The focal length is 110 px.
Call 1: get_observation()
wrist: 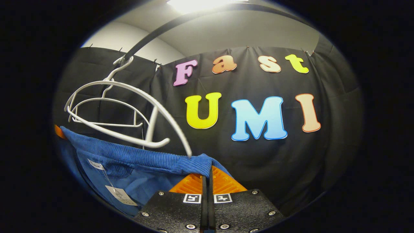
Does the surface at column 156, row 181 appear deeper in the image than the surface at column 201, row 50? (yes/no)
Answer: no
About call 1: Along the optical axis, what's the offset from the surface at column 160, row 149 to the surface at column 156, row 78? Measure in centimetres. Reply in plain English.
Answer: How much farther the surface at column 156, row 78 is than the surface at column 160, row 149 from the camera: 29.5 centimeters.
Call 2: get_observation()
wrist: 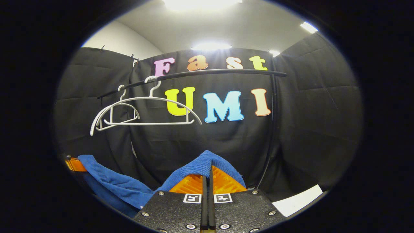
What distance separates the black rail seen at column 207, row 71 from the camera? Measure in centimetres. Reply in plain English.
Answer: The estimated depth of the black rail seen at column 207, row 71 from the camera is 29.1 centimeters.
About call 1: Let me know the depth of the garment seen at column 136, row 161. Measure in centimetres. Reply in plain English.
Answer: From the lens, the garment seen at column 136, row 161 is about 11.9 centimeters away.
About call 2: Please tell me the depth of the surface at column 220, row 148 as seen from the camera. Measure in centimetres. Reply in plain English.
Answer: In camera coordinates, the surface at column 220, row 148 has a depth of 93.3 centimeters.
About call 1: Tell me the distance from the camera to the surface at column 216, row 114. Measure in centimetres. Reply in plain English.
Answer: The surface at column 216, row 114 has a depth from the camera of 77.0 centimeters.
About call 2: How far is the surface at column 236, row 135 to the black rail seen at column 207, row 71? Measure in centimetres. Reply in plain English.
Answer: The distance from the surface at column 236, row 135 to the black rail seen at column 207, row 71 is 77.3 centimeters.
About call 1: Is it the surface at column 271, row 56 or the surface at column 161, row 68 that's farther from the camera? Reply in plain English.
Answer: Comparing the surface at column 161, row 68 and the surface at column 271, row 56, the more distant object is the surface at column 161, row 68.
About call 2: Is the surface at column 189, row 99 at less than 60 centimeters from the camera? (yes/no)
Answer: no
